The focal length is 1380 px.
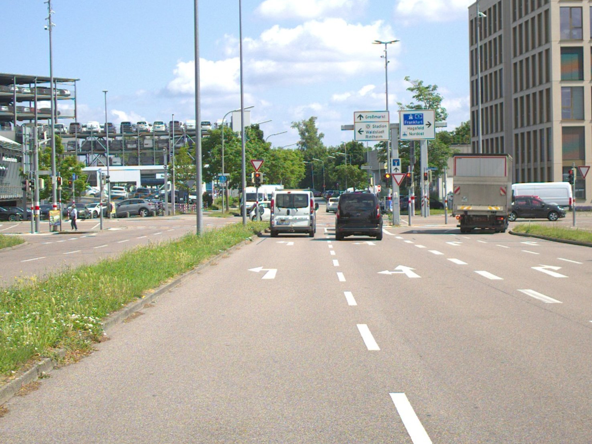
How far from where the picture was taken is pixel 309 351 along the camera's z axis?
13.9 m

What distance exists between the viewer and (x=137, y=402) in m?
10.5

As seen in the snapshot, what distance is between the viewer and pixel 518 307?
19.4 metres

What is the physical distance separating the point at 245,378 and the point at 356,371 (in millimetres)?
1141

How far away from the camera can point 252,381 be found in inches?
457

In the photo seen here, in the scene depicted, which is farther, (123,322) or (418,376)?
(123,322)

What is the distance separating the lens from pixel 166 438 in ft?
29.4

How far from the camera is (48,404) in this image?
1028cm

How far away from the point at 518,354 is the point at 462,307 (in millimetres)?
5793

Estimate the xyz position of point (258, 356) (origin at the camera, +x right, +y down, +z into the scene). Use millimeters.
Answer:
(-363, 1302, 13370)

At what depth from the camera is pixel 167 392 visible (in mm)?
10938

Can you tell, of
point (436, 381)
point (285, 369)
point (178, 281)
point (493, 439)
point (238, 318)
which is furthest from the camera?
point (178, 281)

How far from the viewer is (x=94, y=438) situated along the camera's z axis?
8.78 meters

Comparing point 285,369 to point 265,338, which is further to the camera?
point 265,338

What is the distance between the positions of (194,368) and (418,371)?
6.72 ft

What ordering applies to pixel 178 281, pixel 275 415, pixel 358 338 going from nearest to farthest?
pixel 275 415 → pixel 358 338 → pixel 178 281

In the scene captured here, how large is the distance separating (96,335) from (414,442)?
624cm

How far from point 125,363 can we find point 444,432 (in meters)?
4.55

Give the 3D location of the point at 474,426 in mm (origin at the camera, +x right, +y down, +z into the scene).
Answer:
(1203, 1368, 9277)

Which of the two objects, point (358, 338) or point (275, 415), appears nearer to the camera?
point (275, 415)

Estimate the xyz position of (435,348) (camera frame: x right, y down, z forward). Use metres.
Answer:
(1.44, 1.30, 14.22)

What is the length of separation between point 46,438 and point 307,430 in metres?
1.71

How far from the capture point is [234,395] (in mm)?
10761
